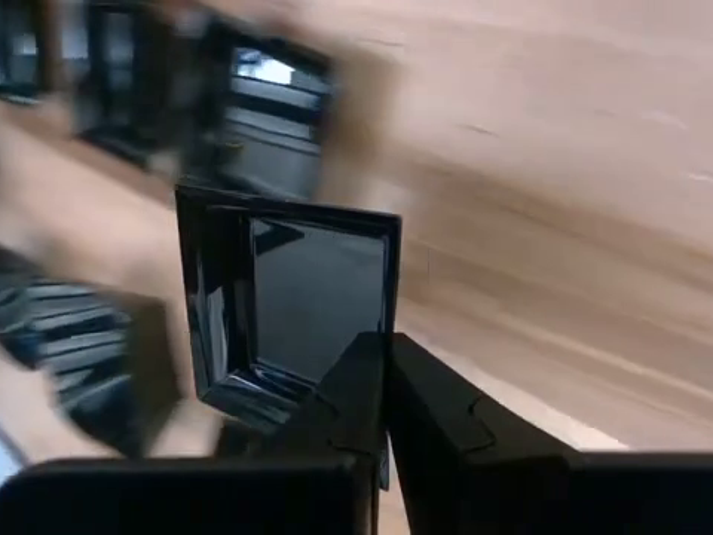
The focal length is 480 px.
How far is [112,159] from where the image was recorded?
227 mm

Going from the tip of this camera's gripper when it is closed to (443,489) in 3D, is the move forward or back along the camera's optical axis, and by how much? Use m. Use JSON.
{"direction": "back", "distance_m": 0.046}

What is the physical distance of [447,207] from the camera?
0.439 feet

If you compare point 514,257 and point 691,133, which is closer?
point 691,133

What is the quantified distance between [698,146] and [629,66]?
22mm

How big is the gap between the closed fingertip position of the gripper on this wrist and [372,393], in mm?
35

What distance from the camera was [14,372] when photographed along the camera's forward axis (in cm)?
39.7

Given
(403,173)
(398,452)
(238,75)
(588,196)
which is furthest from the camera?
(238,75)

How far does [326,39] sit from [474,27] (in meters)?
0.05

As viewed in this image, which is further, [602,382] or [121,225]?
[121,225]

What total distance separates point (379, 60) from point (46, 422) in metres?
0.40

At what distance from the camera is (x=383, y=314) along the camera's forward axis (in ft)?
0.35

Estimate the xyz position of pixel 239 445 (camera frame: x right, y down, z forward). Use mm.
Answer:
(-54, 82, 219)

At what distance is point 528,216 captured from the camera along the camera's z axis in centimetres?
12.2

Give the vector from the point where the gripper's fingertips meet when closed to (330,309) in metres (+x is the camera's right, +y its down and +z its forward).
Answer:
(-0.014, -0.009, 0.008)

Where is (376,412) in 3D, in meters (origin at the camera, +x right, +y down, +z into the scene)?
(0.003, 0.021, 0.069)

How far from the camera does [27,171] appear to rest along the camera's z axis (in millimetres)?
285

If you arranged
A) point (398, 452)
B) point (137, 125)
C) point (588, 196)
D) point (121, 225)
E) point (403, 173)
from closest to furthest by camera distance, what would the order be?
point (398, 452)
point (588, 196)
point (403, 173)
point (137, 125)
point (121, 225)

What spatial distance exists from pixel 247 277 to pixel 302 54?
0.07 m

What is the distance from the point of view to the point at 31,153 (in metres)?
0.28

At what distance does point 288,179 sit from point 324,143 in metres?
0.02

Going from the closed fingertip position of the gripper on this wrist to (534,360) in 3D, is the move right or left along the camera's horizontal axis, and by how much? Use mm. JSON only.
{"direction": "right", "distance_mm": 40}

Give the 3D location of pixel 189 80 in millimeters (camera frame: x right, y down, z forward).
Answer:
(-61, -68, 173)

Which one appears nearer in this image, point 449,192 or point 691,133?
point 691,133

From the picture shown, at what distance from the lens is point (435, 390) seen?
3.00 inches

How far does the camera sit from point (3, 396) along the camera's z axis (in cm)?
43.3

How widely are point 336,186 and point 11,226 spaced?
0.936 ft
